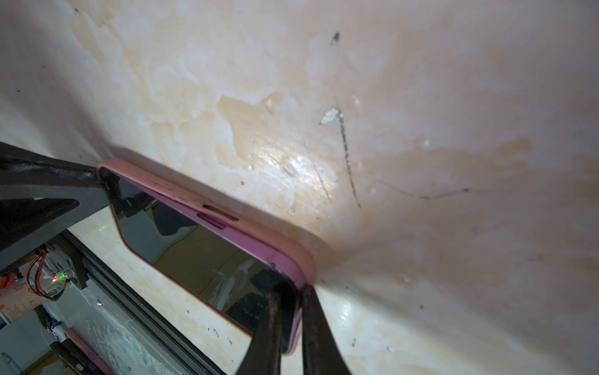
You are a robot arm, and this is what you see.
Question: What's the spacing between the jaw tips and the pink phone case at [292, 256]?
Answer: 0.7 inches

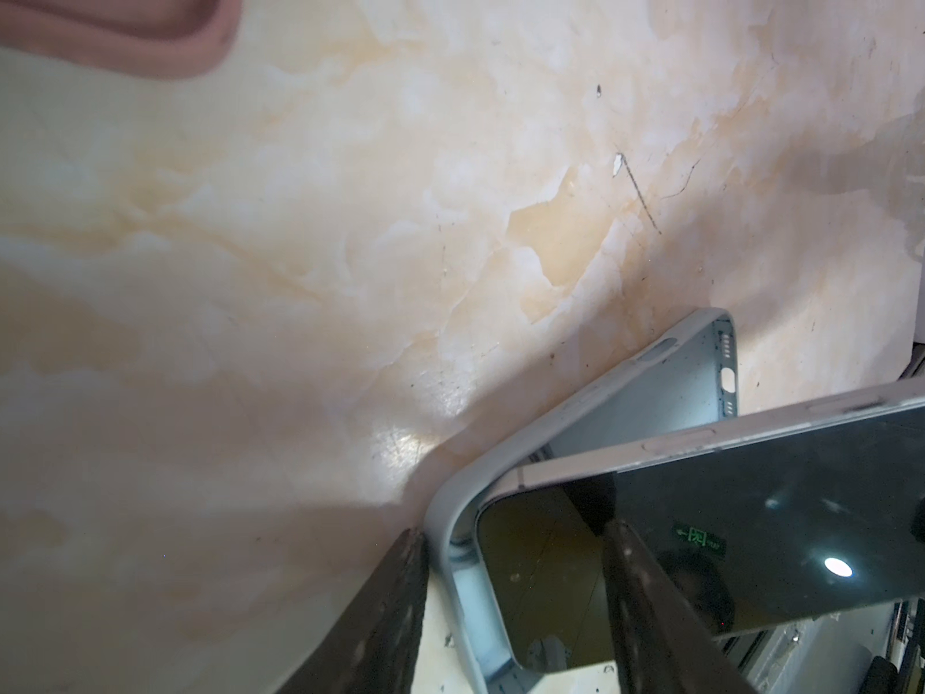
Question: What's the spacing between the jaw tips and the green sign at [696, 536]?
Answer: 1.9 inches

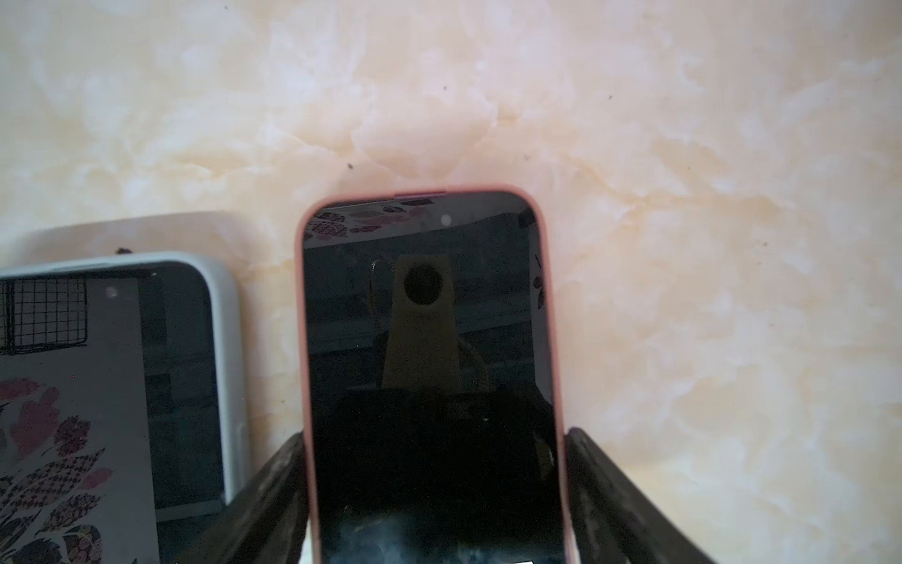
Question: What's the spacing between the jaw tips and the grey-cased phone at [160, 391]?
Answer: 3.1 inches

